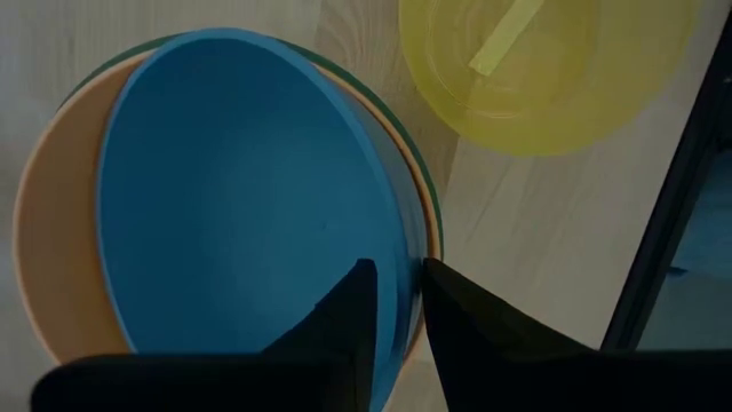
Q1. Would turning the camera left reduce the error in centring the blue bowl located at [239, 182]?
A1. Yes

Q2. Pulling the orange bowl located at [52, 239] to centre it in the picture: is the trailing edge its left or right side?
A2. Left

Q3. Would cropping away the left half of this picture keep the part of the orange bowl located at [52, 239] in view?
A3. No

